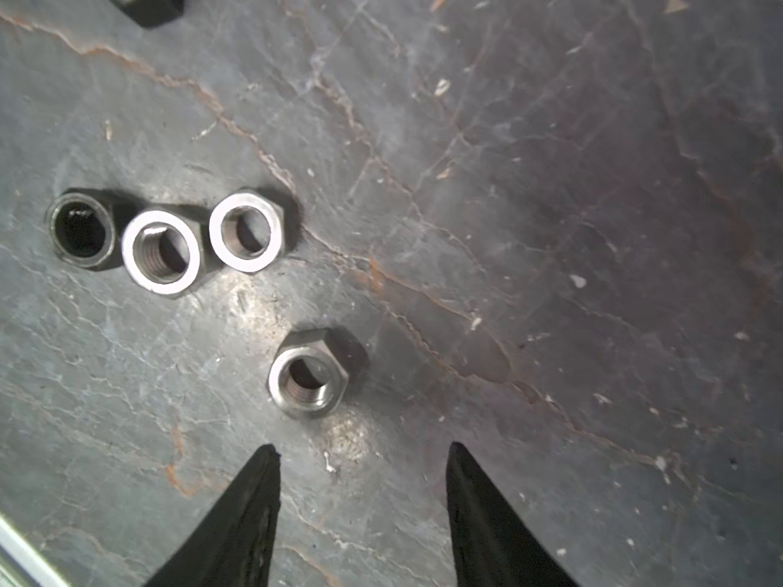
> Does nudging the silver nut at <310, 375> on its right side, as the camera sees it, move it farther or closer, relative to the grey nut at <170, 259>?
closer
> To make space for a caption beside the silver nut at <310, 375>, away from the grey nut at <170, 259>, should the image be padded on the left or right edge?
right
